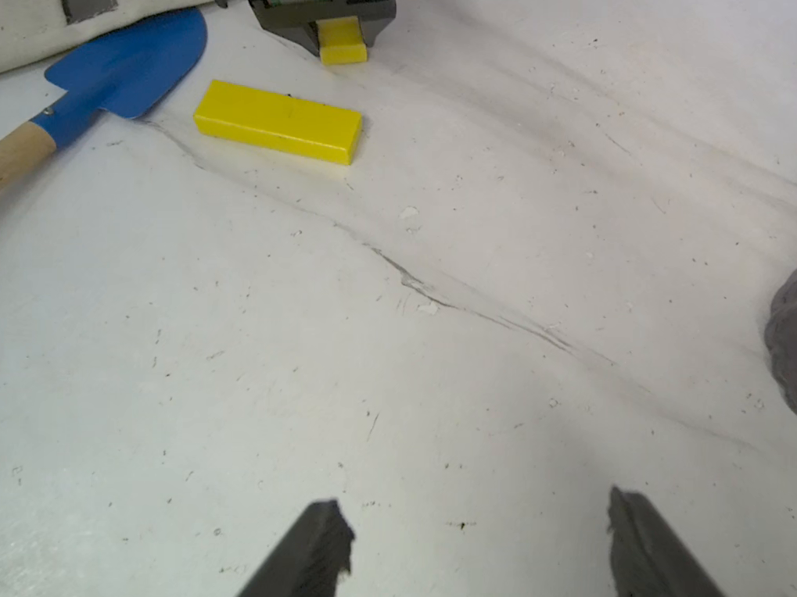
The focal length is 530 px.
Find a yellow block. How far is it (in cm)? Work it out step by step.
Pixel: (245, 114)
Edges: (199, 104), (356, 139)
Size in pixels = sqrt((356 - 199)^2 + (139 - 104)^2) = 161 px
True size: about 9.3 cm
Depth = focal length * true size / size in pixels = 530 * 9.3 / 161 = 30.6 cm
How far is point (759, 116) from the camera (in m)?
0.40
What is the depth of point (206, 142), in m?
0.31
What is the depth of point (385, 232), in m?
0.30
